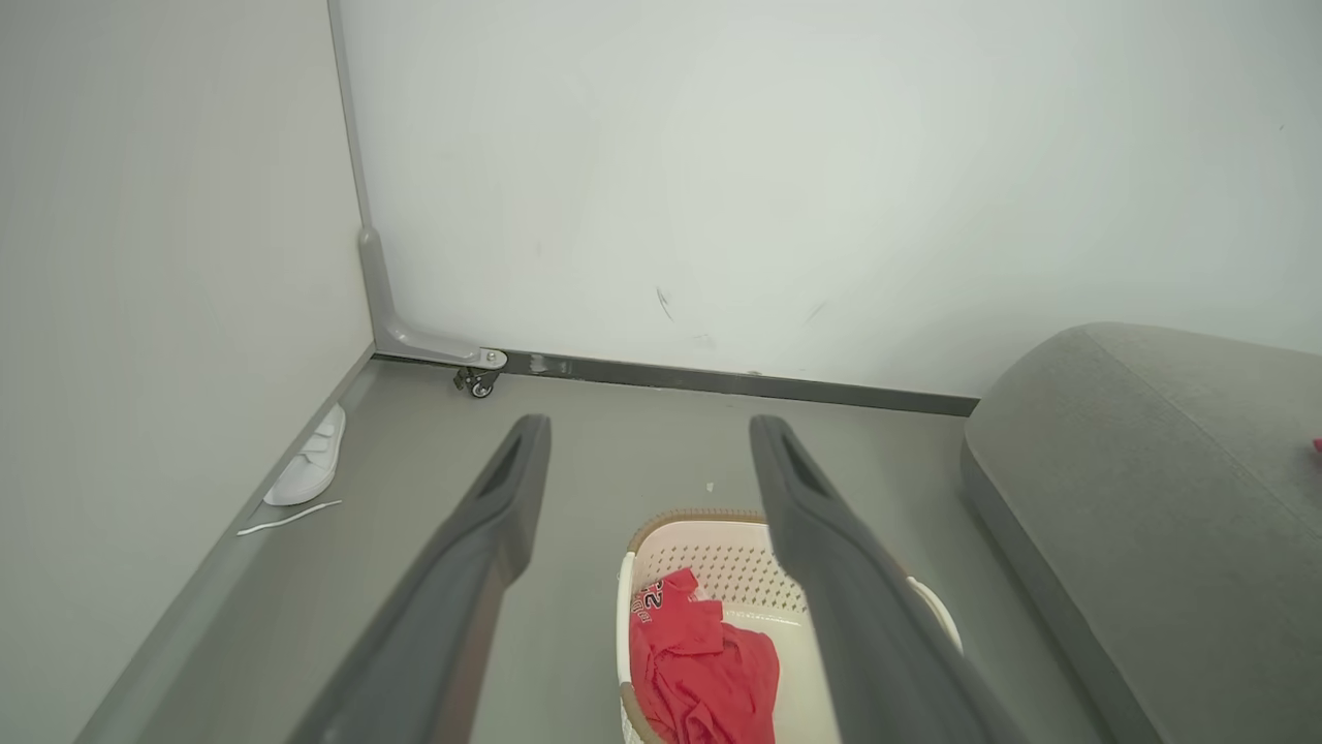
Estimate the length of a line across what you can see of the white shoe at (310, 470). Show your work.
Actual span ≈ 12.2 cm
Endpoints: (284, 505), (343, 430)
Span in the image = √((343 − 284)² + (505 − 430)²) = 95 px
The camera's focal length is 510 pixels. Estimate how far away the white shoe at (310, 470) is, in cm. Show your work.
Depth = focal length × actual span ÷ span in the image = 510 × 12.2 ÷ 95 = 65.5 cm
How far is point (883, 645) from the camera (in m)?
0.063
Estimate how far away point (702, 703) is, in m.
0.452
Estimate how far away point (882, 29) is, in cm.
61.2
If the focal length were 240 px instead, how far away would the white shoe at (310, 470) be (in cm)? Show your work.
Depth = focal length × actual span ÷ span in the image = 240 × 12.2 ÷ 95 = 30.8 cm
